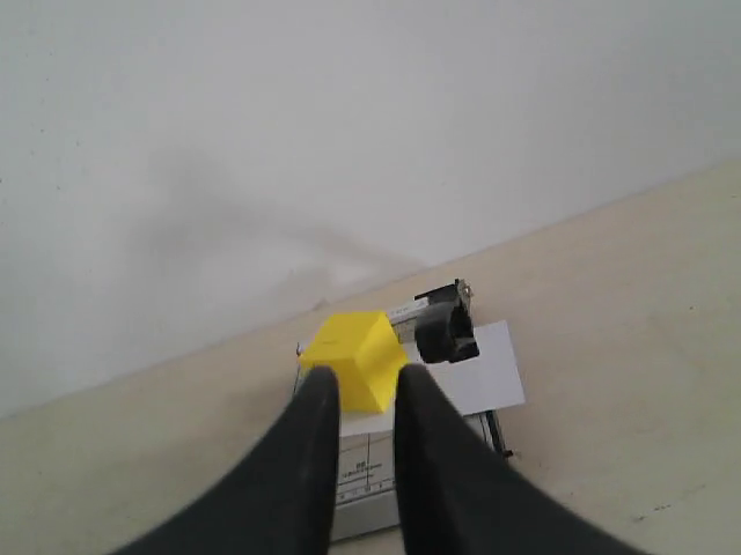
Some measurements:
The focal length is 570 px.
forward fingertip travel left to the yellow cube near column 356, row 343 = 30.2 cm.
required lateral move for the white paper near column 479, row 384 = Right.
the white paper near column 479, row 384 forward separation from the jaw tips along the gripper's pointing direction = 27.8 cm.
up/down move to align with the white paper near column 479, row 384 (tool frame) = 17.9 cm down.
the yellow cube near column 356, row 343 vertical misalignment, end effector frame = 15.7 cm down.
